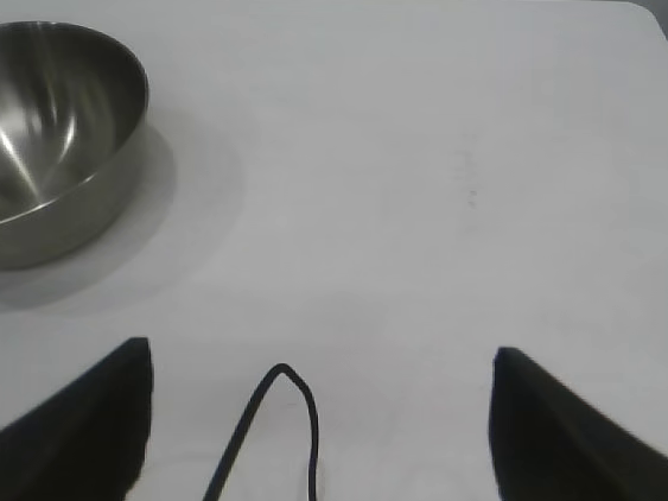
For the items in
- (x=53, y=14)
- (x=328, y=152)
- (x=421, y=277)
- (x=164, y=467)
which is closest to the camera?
(x=164, y=467)

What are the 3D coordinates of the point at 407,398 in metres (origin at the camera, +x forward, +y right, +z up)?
(0.350, 0.042, -0.084)

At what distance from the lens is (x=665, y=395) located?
1.142ft

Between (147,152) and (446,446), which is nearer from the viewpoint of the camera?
(446,446)

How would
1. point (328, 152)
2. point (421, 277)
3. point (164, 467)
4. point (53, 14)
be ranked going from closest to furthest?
point (164, 467) → point (421, 277) → point (328, 152) → point (53, 14)

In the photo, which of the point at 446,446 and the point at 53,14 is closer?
the point at 446,446

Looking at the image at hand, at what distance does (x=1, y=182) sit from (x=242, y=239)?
7.35 inches

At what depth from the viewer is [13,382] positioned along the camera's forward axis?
360 mm

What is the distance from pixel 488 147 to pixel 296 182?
15.4 cm

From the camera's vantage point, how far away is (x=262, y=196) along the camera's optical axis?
1.481 ft

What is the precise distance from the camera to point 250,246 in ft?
1.38

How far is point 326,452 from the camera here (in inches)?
13.05

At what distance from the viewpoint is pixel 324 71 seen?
0.55 m

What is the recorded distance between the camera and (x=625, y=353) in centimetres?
36.5

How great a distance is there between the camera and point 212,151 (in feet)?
1.59

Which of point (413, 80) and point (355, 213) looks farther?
point (413, 80)

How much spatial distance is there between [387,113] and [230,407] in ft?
0.92

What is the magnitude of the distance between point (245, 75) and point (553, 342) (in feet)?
1.15

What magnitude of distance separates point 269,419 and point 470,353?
0.405ft

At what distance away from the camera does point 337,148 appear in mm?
483

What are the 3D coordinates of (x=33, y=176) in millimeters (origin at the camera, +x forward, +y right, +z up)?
(454, -224, 56)

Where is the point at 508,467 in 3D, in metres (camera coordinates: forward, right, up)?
(0.113, 0.031, -0.039)

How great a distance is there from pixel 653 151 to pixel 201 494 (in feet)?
1.32
